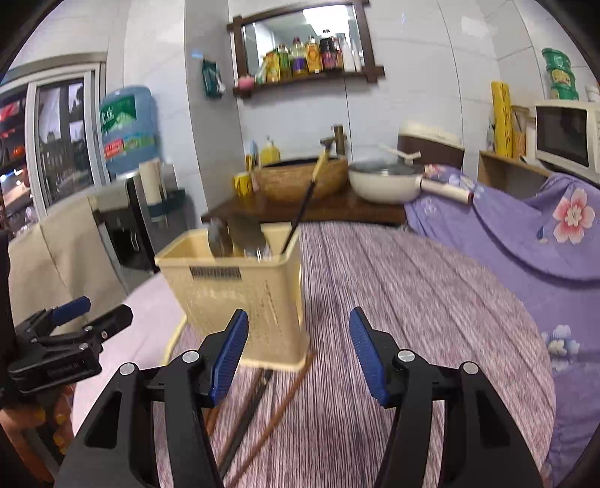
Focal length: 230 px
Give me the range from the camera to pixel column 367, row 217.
Around 70.6 centimetres.
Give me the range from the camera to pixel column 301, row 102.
Around 97.7 centimetres.
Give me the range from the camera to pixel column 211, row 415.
Around 19.3 centimetres.
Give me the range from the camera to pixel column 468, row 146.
Around 83.8 centimetres.
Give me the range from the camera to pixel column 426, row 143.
Around 71.4 centimetres.
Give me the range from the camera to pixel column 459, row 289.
Around 31.7 centimetres.
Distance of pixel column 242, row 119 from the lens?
Around 109.1 centimetres.
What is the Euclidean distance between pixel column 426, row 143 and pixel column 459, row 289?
Around 66.0 centimetres.
